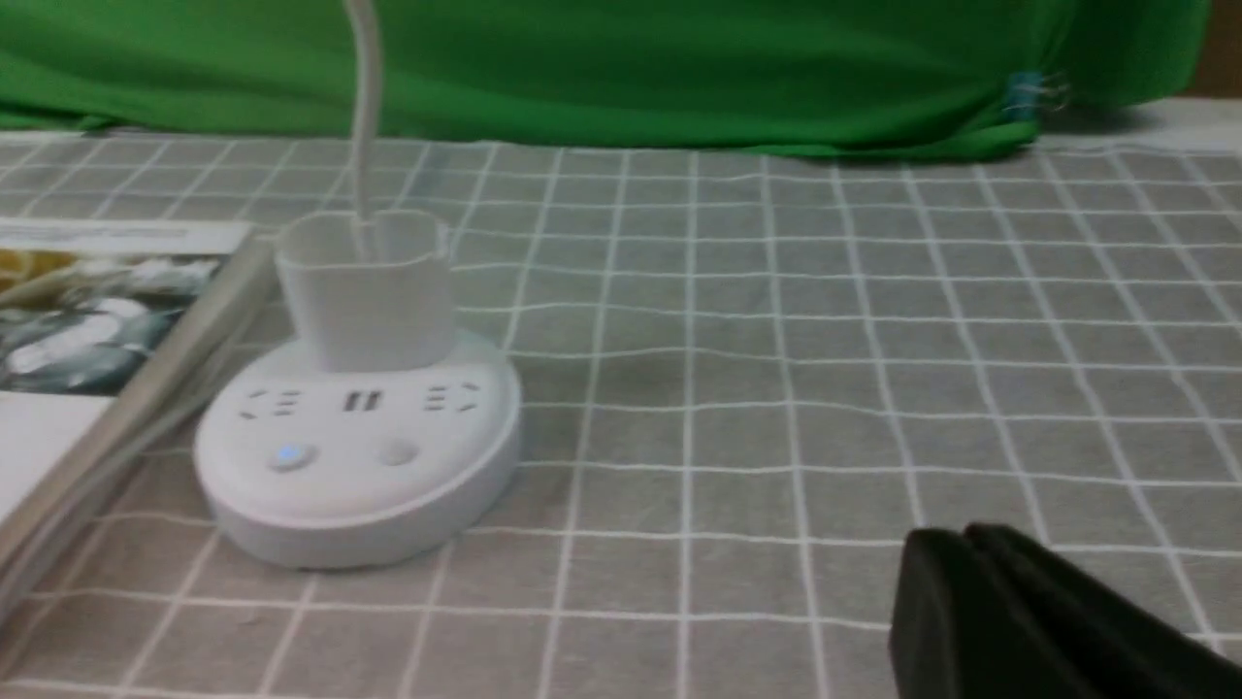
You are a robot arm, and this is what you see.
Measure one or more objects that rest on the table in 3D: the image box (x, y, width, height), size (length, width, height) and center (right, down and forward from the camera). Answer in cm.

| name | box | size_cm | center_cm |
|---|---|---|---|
| white round electronic device | [194, 330, 327, 239] | [12.8, 10.7, 3.3] | [-10.8, 4.2, 37.8] |

